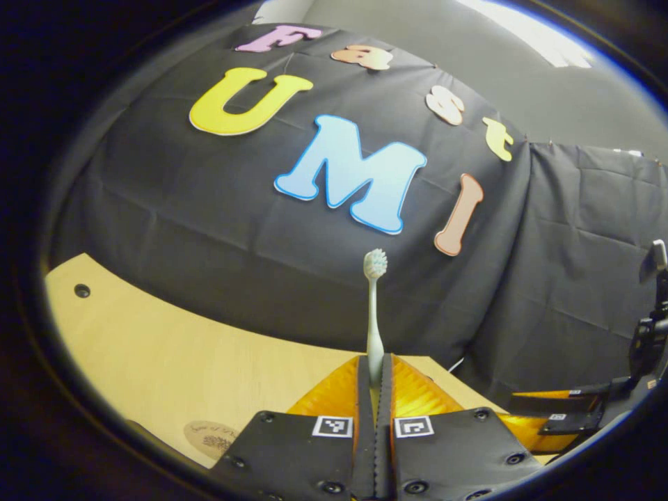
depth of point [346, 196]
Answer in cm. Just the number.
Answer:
69.4
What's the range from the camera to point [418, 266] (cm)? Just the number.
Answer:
80.1
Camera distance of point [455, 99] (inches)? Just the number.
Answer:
29.5
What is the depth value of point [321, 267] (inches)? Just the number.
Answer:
27.5
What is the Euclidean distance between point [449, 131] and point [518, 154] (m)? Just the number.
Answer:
0.609
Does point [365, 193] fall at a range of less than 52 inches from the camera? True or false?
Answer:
true
